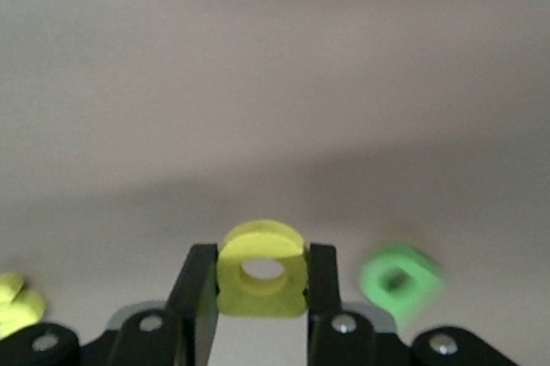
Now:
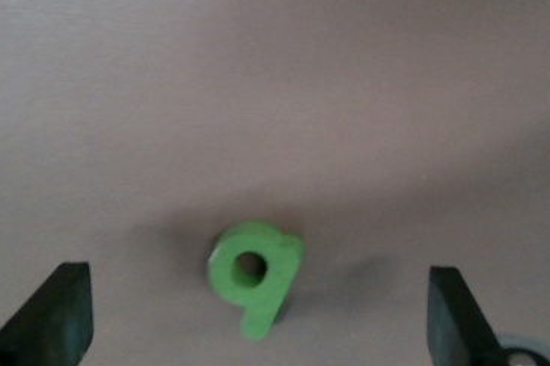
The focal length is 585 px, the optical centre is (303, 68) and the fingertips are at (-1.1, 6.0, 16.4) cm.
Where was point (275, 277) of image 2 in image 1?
[418, 288]
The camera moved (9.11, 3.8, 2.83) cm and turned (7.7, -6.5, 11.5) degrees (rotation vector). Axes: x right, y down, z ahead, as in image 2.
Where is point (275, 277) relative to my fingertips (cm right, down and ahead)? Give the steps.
In image 1: (418, 288)
Lens distortion: small
Corrected for the turn = (418, 288) rotated by (-7.7, 6.5, -11.5) degrees = (553, 354)
Parallax in x = 553 - 275 = 278 px
Pixels from centre = 553 - 303 = 250 px
Depth = (focal length * move right - pixels from centre * move ahead) / parallax = (585 * 9.11 - 250 * 2.83) / 278 = (5329.35 - 707.5) / 278 = 4621.85 / 278 = 16.6 cm
Right of the camera = (x - centre x) * depth / focal length = (275 - 303) * 16.6 / 585 = -0.8 cm
Down from the camera = (y - centre y) * depth / focal length = (277 - 68) * 16.6 / 585 = 5.9 cm
Offset = (right, down, depth) - fingertips = (-0.8, 5.9, 16.6) - (-1.1, 6.0, 16.4) = (0.3, -0.1, 0.2) cm
Is that point where the fingertips would close? yes
